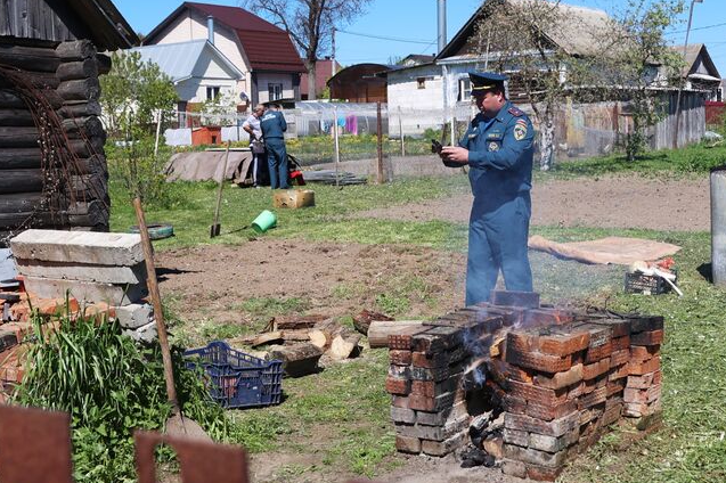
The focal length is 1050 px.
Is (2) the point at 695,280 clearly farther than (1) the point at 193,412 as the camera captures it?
Yes

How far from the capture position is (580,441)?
5780mm

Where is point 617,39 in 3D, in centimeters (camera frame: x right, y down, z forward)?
(704, -559, 2866)

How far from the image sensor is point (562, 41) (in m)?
29.7

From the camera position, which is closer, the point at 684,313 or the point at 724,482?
the point at 724,482

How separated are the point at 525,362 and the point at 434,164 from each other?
22.0 metres

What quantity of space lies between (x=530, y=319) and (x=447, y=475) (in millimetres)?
1085

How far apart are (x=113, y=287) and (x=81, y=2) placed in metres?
5.30

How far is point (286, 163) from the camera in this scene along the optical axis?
23.1 metres

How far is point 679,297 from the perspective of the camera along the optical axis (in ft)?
32.5

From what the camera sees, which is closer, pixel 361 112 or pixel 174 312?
pixel 174 312

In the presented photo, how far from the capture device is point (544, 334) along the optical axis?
5.62 meters

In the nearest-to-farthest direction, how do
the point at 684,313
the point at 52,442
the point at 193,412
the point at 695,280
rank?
the point at 52,442 → the point at 193,412 → the point at 684,313 → the point at 695,280

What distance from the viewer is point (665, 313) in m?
9.22

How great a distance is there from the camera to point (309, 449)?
6.54 m

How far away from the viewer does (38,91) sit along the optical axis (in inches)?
442

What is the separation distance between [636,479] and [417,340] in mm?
1438

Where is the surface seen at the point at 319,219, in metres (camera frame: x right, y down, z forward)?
(-0.71, -0.37, 17.91)

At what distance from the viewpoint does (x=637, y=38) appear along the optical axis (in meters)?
28.6

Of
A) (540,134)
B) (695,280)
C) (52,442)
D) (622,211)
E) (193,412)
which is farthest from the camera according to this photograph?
(540,134)

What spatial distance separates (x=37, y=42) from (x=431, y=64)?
3373cm

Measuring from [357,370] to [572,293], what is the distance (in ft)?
9.74

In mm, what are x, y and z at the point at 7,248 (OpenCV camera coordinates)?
(-3318, 75, 10148)
